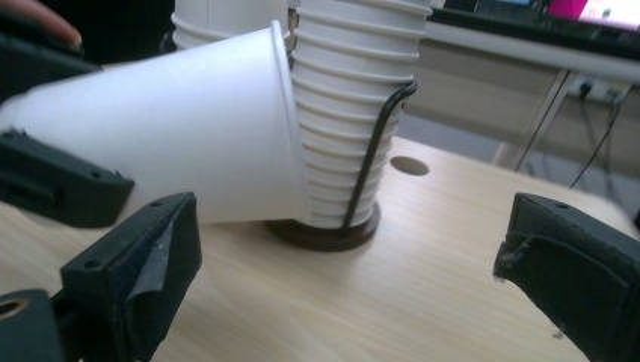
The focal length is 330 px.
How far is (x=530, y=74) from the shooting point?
1347mm

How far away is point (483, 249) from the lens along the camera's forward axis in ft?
0.939

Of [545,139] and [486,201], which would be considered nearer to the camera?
[486,201]

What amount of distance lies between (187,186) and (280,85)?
5.1 cm

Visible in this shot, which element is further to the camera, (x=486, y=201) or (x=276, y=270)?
(x=486, y=201)

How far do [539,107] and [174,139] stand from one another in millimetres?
1632

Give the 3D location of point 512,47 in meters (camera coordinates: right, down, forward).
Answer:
(0.756, -0.523, 1.276)

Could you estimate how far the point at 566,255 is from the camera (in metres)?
0.071

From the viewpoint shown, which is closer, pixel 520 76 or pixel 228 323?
pixel 228 323

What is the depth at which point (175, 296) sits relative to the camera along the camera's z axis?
0.228 ft

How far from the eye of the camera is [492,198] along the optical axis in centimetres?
36.8

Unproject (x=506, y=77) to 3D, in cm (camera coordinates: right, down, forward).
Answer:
(79.7, -44.0, 138.9)

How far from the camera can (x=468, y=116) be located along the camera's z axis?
152.2cm

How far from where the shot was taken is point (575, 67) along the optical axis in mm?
1228

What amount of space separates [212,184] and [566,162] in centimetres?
174.3

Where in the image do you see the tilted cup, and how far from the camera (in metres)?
(172, 127), 0.116 metres

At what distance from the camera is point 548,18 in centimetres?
155.1

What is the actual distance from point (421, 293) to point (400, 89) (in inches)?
5.61
